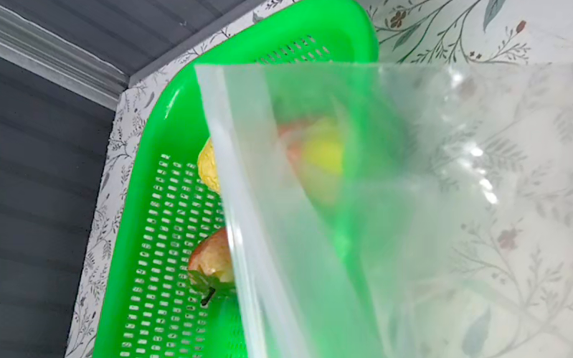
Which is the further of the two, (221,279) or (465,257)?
(221,279)

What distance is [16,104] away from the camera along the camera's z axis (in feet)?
2.587

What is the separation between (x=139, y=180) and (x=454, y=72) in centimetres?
28.2

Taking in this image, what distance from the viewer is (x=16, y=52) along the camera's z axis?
789 millimetres

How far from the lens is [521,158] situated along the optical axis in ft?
0.931

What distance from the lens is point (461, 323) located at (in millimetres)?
276

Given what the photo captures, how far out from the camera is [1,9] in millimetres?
776

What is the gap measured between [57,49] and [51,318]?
37.6 cm

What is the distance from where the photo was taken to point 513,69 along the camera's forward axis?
1.034 feet

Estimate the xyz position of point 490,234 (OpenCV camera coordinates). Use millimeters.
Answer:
(126, 32, 281)

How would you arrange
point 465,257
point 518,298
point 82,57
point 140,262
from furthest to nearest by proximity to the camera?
1. point 82,57
2. point 140,262
3. point 465,257
4. point 518,298

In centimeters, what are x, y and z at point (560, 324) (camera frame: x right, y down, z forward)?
(15.2, 7.5, 24.1)

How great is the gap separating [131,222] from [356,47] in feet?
0.829

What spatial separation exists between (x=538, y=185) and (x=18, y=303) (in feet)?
2.308

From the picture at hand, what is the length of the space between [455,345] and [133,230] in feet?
0.958

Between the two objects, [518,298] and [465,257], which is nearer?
[518,298]

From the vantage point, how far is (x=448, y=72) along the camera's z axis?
34.1 cm

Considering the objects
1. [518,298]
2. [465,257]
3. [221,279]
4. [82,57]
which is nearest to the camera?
[518,298]

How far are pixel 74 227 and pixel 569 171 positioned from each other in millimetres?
719

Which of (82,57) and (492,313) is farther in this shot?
(82,57)

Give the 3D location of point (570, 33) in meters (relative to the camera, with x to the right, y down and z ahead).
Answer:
(0.183, -0.088, 0.297)

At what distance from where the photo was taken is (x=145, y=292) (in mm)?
442

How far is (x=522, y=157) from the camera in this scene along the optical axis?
0.284 metres
